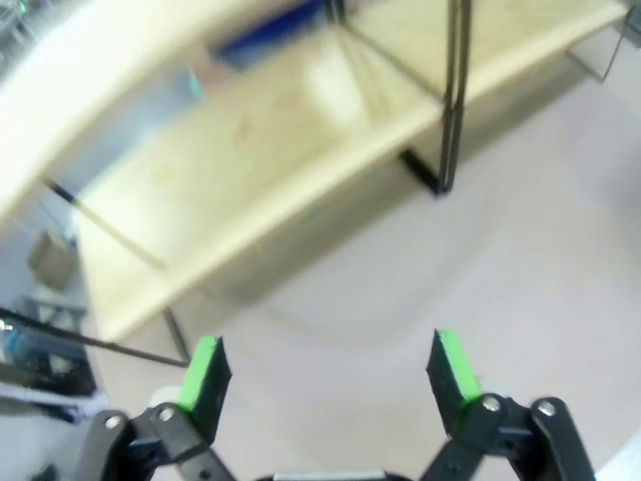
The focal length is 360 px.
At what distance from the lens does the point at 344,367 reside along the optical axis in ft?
1.368

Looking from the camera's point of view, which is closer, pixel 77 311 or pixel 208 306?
pixel 208 306

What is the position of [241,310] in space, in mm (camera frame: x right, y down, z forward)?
(-106, 85, 470)

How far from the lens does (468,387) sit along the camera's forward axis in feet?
0.317

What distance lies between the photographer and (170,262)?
32.9cm

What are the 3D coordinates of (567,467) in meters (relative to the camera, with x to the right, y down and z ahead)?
(0.059, 0.053, 0.061)

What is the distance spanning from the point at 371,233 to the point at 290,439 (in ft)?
0.911

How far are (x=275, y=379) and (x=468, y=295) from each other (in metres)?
0.257

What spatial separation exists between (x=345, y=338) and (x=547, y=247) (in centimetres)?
28.4

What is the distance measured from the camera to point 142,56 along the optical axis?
145mm

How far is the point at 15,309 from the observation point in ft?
3.952

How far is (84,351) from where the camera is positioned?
1.359 m

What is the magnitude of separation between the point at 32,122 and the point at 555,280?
1.759ft

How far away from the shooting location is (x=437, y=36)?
0.348m

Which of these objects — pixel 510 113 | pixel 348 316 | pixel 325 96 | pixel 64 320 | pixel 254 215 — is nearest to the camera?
pixel 254 215

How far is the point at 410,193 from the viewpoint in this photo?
1.547 ft

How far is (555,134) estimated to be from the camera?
1.476ft

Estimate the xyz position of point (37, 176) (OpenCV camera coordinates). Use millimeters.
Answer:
(-155, -38, 153)

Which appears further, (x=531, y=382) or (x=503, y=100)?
(x=503, y=100)

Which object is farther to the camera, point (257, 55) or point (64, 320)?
point (64, 320)

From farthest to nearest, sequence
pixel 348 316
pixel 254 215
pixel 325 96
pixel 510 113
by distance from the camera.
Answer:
pixel 510 113
pixel 348 316
pixel 325 96
pixel 254 215

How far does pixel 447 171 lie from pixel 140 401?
0.522 metres

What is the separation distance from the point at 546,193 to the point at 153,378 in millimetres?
608
